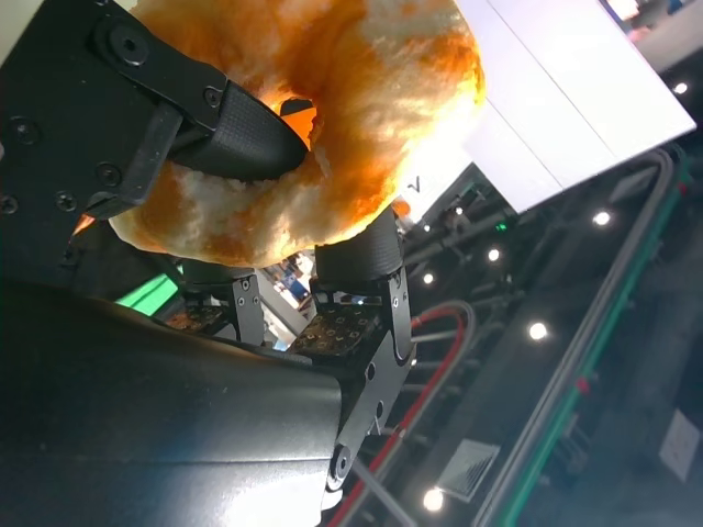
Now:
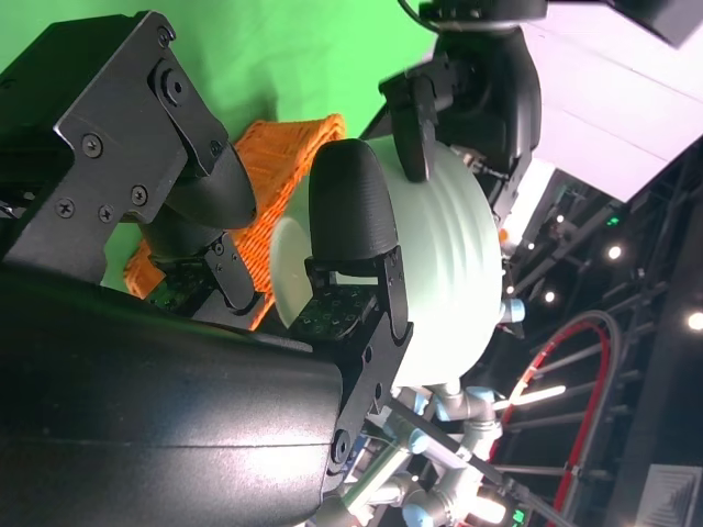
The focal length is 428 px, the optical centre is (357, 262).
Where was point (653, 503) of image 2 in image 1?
[454, 470]
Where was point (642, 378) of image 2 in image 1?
[479, 367]
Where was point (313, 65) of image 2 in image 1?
out of view
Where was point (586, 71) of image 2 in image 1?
[527, 80]
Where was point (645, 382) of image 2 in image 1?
[481, 371]
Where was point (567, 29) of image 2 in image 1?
[525, 31]
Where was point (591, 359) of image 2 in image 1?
[445, 342]
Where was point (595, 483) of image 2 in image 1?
[415, 446]
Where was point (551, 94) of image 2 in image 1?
[491, 90]
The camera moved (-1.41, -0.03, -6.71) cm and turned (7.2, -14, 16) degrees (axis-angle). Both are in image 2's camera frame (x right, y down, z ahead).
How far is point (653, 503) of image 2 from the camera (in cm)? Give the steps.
Same point in image 1: (454, 470)
Lens distortion: small
Without the rotation = (454, 470) rotated by (-7.2, 14, -16) degrees = (660, 511)
Parallax in y = 511 - 503 = 8 px, too small to triangulate
Estimated depth: about 254.8 cm
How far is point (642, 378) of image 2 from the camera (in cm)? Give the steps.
Same point in image 1: (479, 367)
Lens distortion: small
Without the rotation = (479, 367) rotated by (-7.2, 14, -16) degrees = (647, 382)
Parallax in x = 647 - 642 = 5 px, too small to triangulate
Estimated depth: about 338.1 cm
